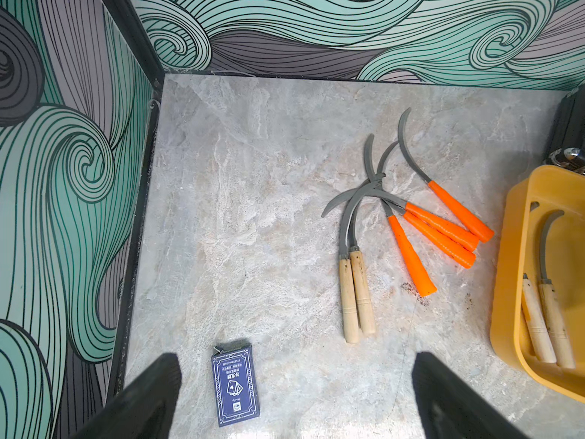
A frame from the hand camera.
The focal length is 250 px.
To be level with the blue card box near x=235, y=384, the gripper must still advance 17.2 cm.
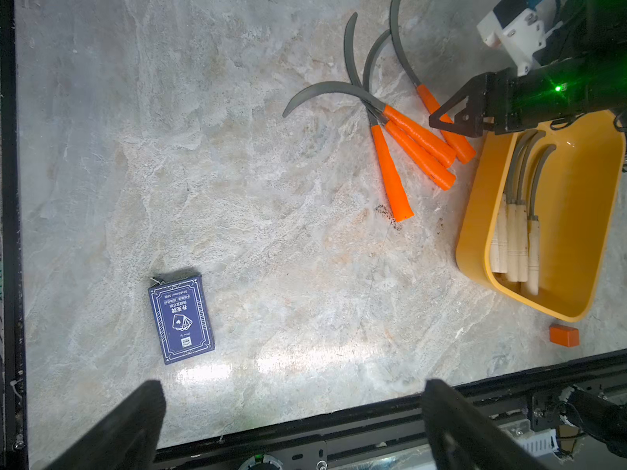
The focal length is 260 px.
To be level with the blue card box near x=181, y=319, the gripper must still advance 18.6 cm.
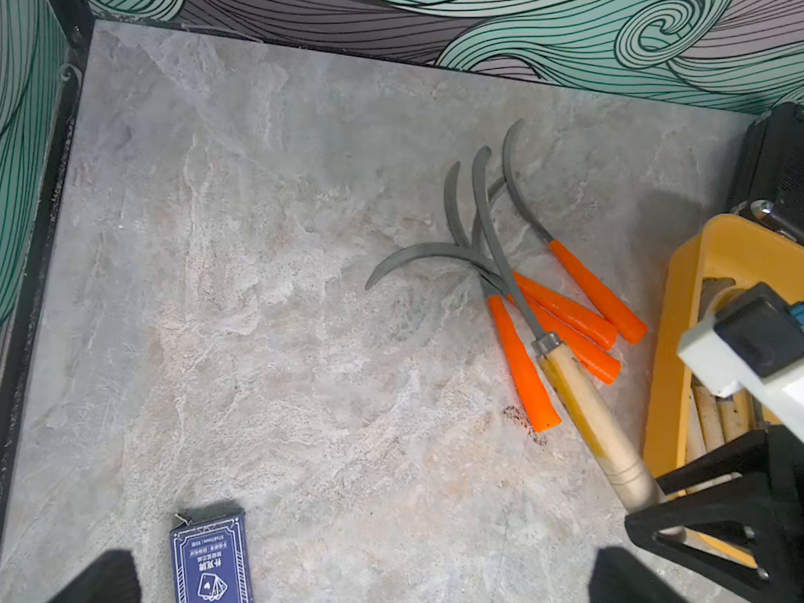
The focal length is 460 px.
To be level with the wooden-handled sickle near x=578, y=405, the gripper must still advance 15.9 cm.
